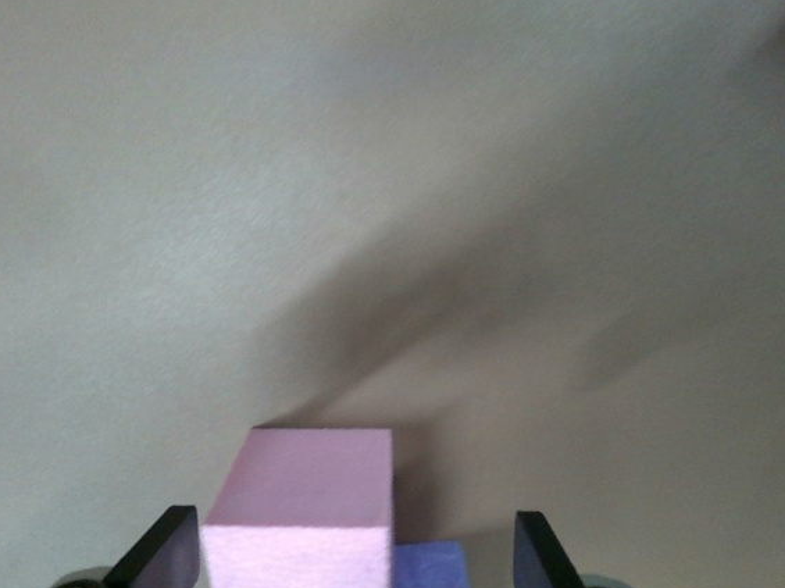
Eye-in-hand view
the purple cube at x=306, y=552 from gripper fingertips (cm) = 2
